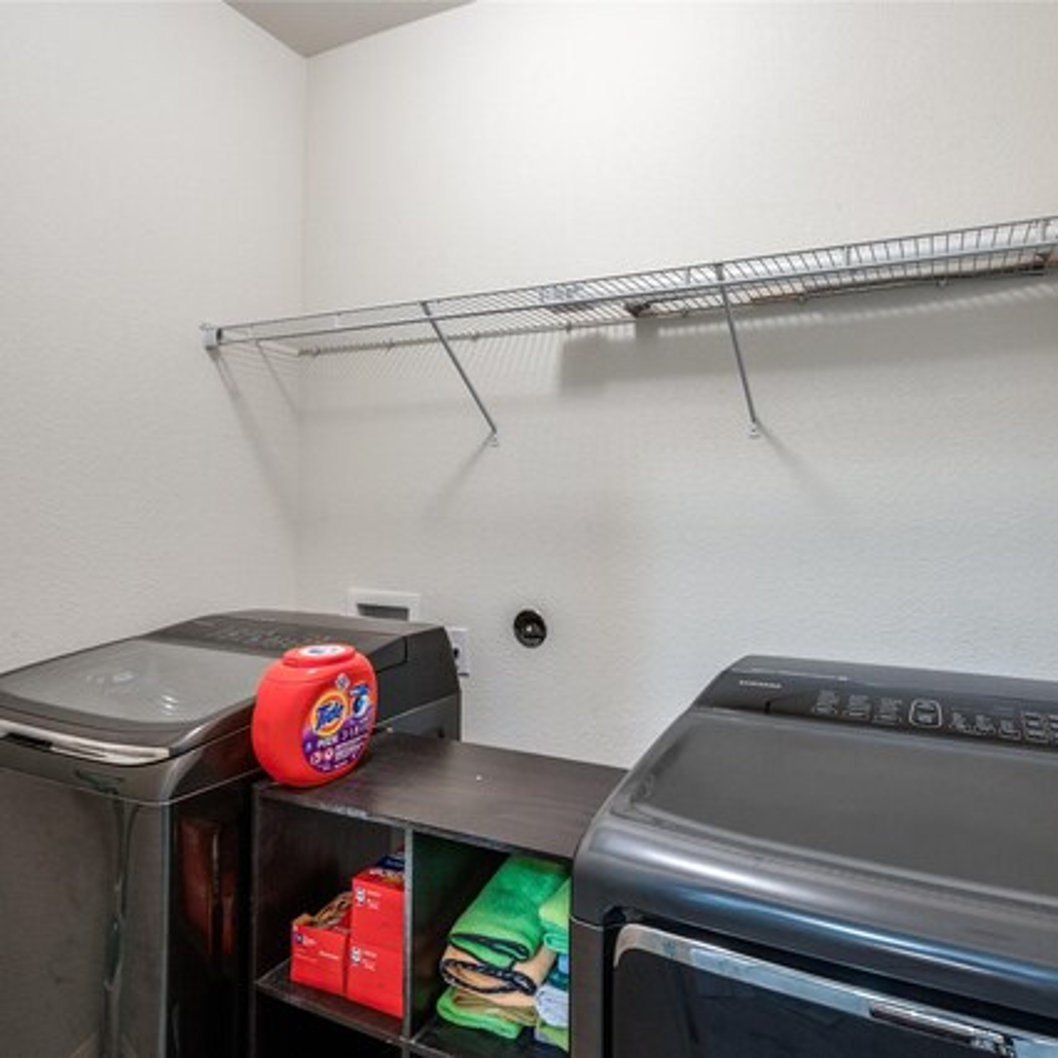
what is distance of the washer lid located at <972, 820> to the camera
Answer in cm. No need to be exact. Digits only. 76
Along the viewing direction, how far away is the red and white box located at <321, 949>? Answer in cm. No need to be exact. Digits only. 104
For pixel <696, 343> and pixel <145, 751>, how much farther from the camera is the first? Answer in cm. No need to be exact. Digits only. 43
